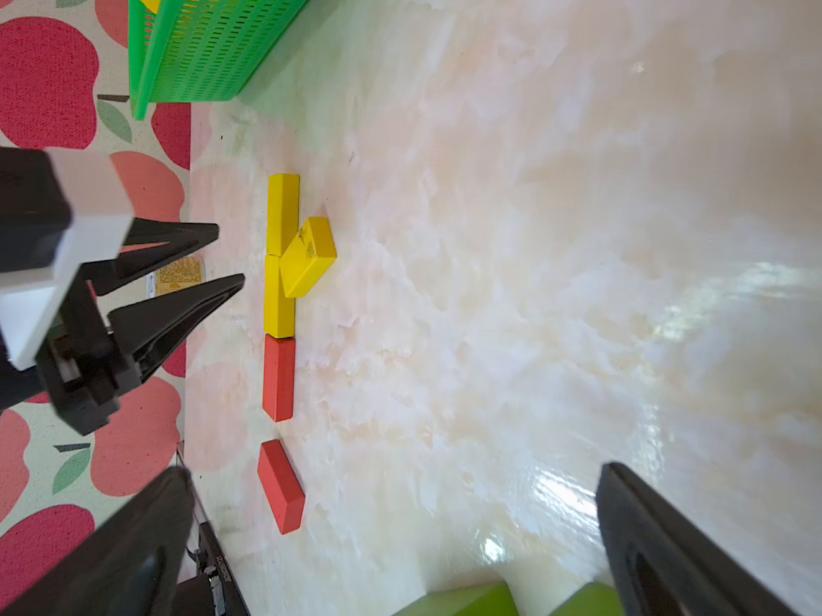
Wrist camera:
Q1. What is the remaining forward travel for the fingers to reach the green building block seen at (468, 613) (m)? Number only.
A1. 0.022

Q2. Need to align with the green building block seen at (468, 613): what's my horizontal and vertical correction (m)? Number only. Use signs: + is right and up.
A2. 0.030, -0.092

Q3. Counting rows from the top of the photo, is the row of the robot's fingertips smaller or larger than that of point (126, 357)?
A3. larger

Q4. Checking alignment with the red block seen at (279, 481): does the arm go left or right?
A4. left

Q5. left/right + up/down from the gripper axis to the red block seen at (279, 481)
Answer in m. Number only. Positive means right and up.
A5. -0.084, -0.208

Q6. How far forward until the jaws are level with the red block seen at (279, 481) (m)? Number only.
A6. 0.157

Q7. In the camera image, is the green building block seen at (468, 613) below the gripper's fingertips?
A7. yes

